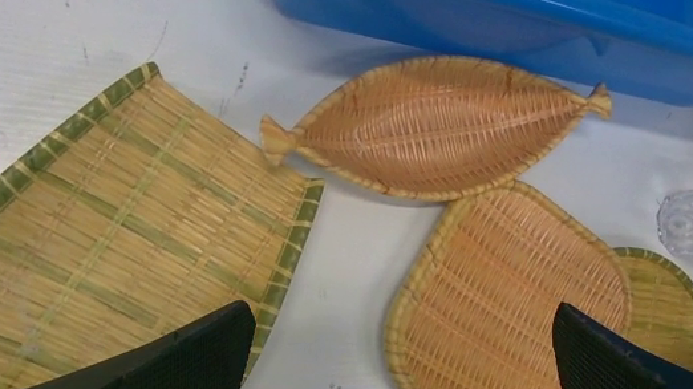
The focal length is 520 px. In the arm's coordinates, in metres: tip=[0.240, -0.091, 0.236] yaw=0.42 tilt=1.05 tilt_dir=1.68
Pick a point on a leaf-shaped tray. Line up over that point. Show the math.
Leaf-shaped tray: at (428, 128)
Spot straight below the gripper: (265, 301)
Error right in the image ~ 0.123 m
Error up in the image ~ 0.135 m
Image right, in the arm's axes = (cos(yaw), sin(yaw)) = (cos(0.42), sin(0.42)) = (0.913, 0.408)
Image up, in the arm's axes = (-sin(yaw), cos(yaw)) = (-0.408, 0.913)
Move = error right * image right + error up * image up = 0.123 * (0.913, 0.408) + 0.135 * (-0.408, 0.913) = (0.057, 0.173) m
Goal = tip + move = (0.240, -0.091) + (0.057, 0.173) = (0.297, 0.082) m
Distance to move = sqrt(0.057**2 + 0.173**2) = 0.182 m
Already lined up (within 0.02 m)? 0.182 >= 0.02, so no
